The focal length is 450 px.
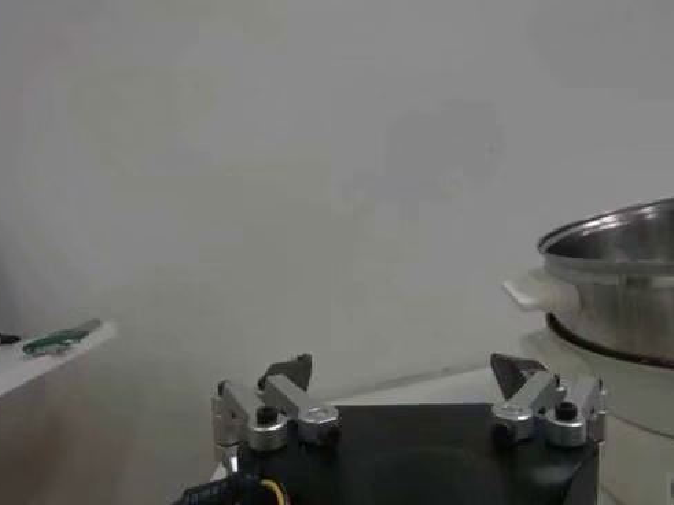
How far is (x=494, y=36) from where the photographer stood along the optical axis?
0.620 m

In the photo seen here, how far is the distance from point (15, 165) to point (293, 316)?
0.484m

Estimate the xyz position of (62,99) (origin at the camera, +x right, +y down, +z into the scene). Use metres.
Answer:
(-0.408, -0.228, 0.711)

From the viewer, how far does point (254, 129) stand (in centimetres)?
68.2

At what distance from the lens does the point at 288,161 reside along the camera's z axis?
0.683 meters

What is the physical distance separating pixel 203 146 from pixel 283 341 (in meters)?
0.322

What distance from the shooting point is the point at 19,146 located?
731mm

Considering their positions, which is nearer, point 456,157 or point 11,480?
point 456,157

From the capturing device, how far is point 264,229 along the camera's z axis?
0.705 meters

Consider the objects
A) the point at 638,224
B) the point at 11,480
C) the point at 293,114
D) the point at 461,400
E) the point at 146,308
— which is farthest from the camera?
the point at 11,480

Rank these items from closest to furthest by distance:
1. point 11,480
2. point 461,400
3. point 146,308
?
1. point 461,400
2. point 146,308
3. point 11,480

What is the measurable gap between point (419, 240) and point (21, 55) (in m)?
0.650

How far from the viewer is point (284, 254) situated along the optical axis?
0.707m

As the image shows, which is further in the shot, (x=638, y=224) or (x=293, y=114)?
(x=293, y=114)

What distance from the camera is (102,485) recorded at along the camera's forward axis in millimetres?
811

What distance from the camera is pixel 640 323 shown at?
277 millimetres

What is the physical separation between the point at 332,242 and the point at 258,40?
1.013 feet

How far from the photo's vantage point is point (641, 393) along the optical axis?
289mm

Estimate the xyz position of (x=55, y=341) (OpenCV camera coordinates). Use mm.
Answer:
(-324, 103, 549)

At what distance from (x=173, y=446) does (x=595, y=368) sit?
2.311 feet

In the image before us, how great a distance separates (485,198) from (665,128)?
282 millimetres

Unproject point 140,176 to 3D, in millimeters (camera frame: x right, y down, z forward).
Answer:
(-296, -115, 714)
